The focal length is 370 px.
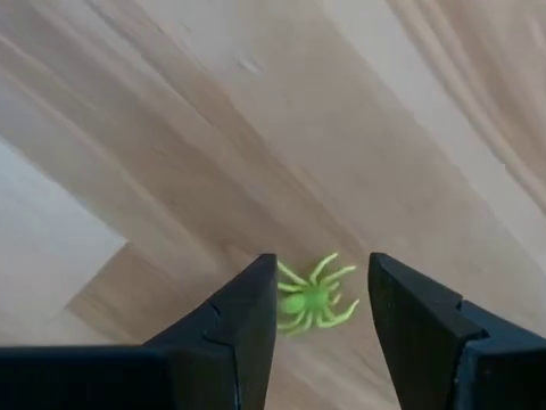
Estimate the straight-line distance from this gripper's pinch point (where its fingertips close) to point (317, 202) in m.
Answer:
0.021

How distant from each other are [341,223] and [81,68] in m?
0.086

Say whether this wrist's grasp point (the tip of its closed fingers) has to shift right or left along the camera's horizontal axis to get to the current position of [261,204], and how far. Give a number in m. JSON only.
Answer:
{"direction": "left", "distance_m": 0.020}

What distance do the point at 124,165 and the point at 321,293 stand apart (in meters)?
0.073

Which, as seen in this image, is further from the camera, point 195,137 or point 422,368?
point 195,137

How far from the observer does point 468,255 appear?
0.121 m

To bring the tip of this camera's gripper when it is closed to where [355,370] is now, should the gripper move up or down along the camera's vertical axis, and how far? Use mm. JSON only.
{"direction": "down", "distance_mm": 42}

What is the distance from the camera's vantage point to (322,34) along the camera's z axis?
101 mm

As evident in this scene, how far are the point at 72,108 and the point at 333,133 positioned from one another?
0.242 ft

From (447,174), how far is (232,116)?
6.9 centimetres

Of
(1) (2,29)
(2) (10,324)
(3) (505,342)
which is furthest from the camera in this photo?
(2) (10,324)

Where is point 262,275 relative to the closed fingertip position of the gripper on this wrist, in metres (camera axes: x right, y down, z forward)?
(-0.019, -0.002, -0.020)

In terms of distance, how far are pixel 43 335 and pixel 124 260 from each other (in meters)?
0.039

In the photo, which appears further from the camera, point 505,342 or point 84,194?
point 84,194

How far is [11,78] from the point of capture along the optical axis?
0.334 ft

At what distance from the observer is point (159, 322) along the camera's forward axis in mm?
124

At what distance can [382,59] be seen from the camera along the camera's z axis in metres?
0.103

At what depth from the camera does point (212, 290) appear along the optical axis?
12.2 cm

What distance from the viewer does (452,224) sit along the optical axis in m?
0.118

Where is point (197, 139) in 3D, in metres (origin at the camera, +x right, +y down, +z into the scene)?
(-0.022, -0.019, 0.108)

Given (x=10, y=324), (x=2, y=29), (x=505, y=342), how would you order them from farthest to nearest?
(x=10, y=324), (x=2, y=29), (x=505, y=342)

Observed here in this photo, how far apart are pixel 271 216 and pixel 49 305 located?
0.252 feet

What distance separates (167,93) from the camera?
0.341ft

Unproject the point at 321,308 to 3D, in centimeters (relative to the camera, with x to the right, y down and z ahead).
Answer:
(1.7, 3.5, 12.4)

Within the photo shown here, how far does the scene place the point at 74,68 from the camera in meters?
0.101

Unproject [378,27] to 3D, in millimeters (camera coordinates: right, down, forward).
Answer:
(29, -49, 100)
